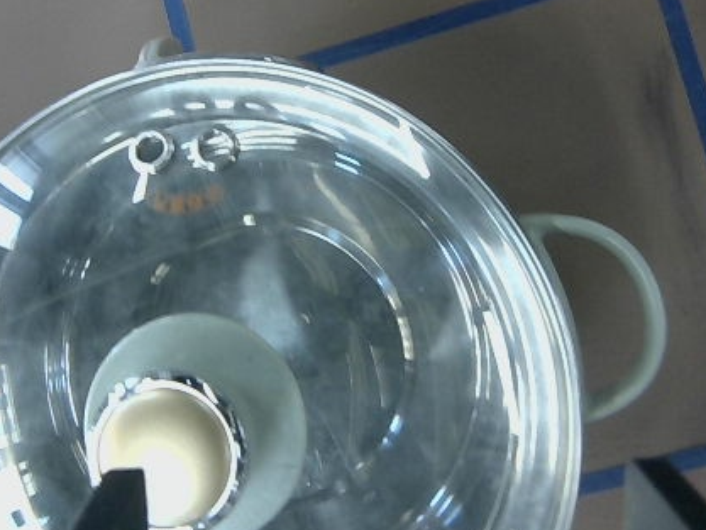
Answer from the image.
Compute the x-y correction (end-effector frame, no approach) needed to point the gripper at the lid @ x=158, y=270.
A. 0.083 m to the left / 0.007 m up
B. 0.083 m to the right / 0.007 m up
A
How far in the gripper's pointing direction does the lid @ x=158, y=270 lie beyond the fingertips?
A. 0.376 m
B. 0.085 m
C. 0.179 m
C
